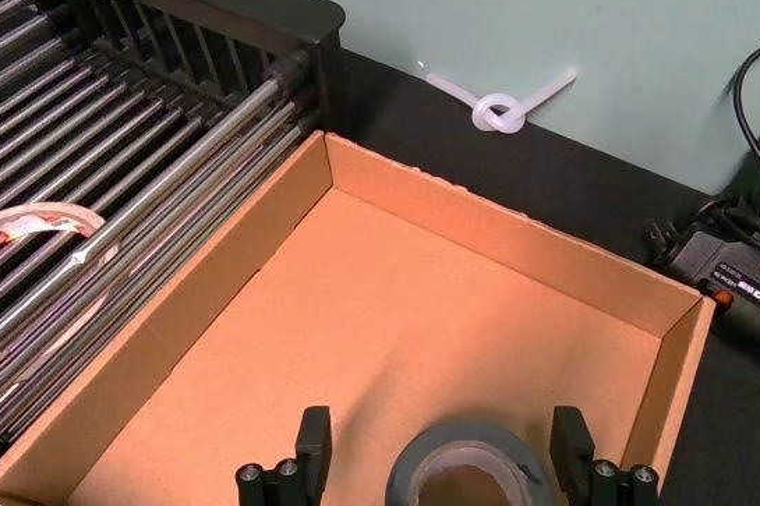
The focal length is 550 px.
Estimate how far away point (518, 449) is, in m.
0.200
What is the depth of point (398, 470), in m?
0.197
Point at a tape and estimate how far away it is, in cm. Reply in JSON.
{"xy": [480, 445], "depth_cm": 20.1}
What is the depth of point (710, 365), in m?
0.248
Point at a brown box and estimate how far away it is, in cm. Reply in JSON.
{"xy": [371, 292], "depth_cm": 27.0}
